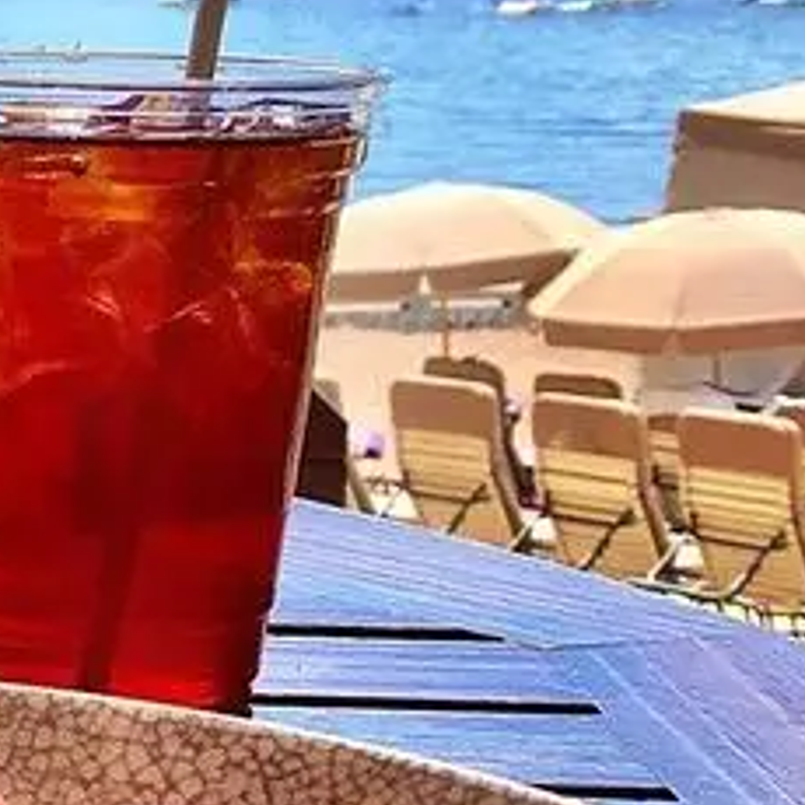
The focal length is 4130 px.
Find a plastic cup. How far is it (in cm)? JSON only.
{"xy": [113, 348], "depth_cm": 73.0}
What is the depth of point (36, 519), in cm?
73.6
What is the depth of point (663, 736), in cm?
76.0
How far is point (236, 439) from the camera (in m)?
0.74
